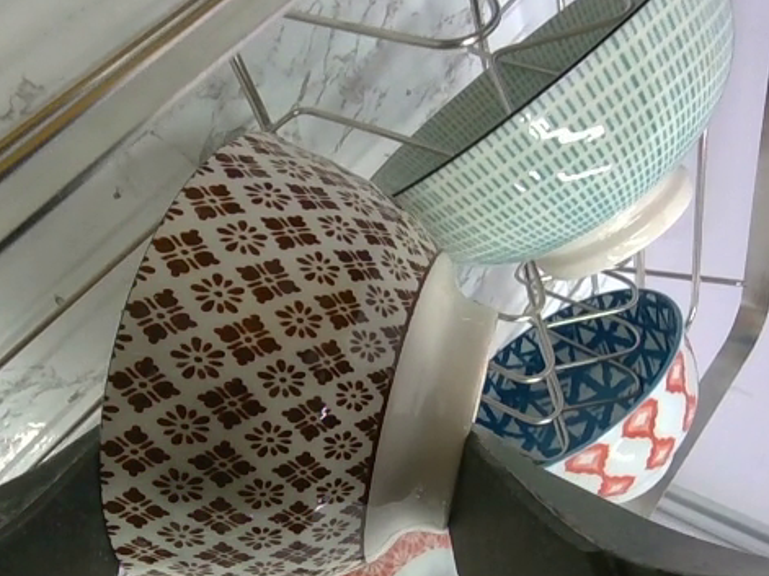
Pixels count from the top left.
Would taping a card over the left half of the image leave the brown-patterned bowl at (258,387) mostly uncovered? no
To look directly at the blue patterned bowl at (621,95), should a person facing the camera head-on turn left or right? left
